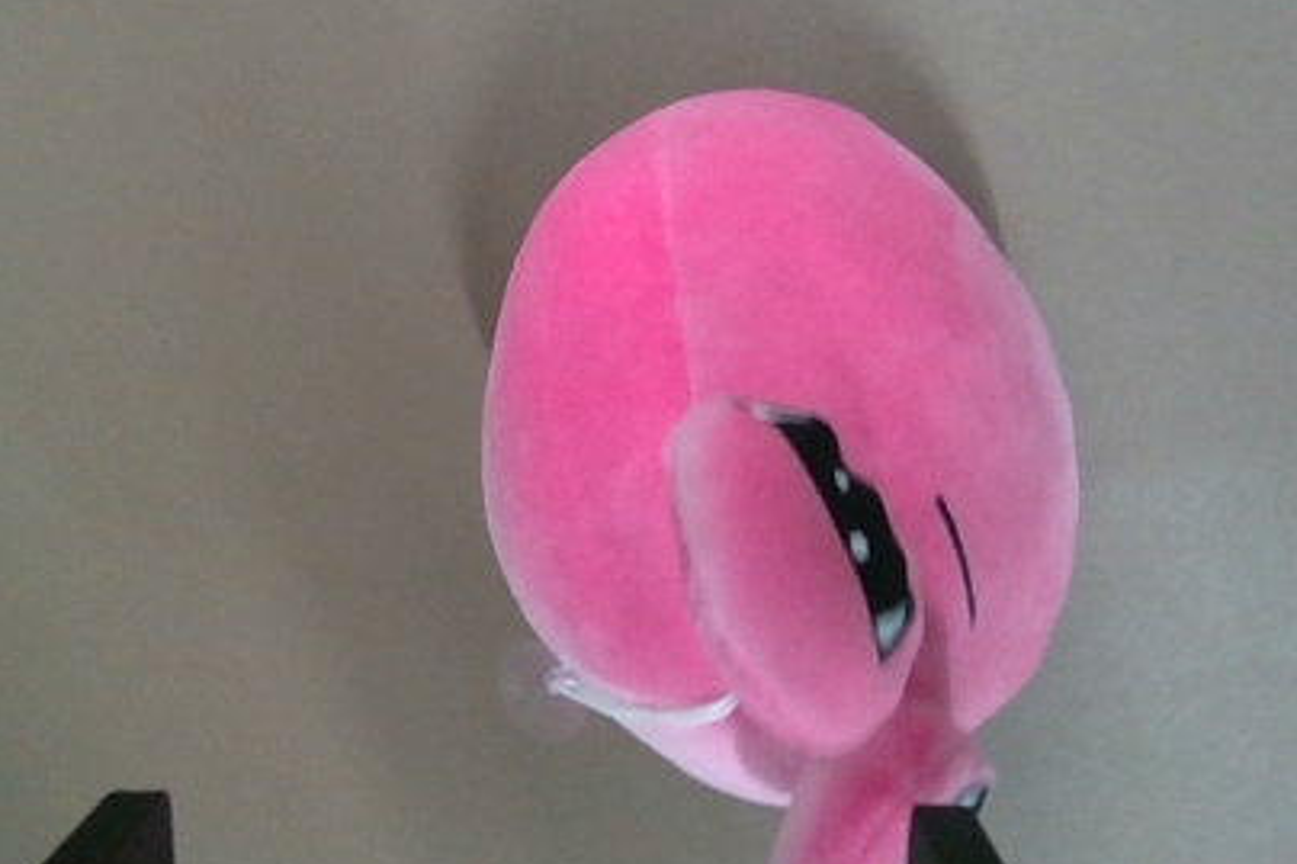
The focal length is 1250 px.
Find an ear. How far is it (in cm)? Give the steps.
Pixel: (807, 605)
Endpoints: (724, 399), (860, 739)
Apparent size = sqrt((860 - 724)^2 + (739 - 399)^2) = 366 px
True size: about 6.1 cm
Depth = focal length * true size / apparent size = 1250 * 6.1 / 366 = 20.8 cm
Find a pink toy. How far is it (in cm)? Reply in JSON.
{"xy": [778, 428], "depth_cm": 21.0}
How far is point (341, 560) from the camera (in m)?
0.433
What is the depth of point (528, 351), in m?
0.283
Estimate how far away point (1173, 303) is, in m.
0.343
